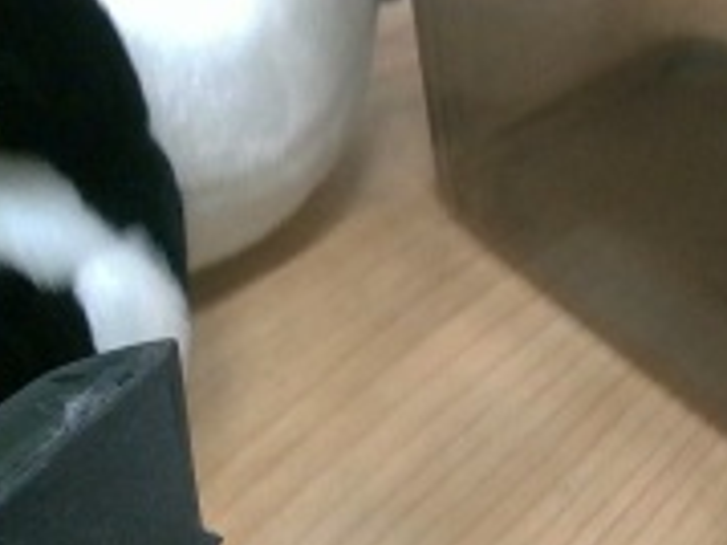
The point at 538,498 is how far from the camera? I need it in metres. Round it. 0.17 metres
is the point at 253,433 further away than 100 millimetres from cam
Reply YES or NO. YES
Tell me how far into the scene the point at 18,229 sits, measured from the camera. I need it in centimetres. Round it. 12 centimetres
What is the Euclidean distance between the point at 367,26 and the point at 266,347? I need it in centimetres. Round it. 7 centimetres
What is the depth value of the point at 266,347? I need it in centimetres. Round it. 20 centimetres
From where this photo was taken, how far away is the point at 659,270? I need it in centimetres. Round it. 17 centimetres
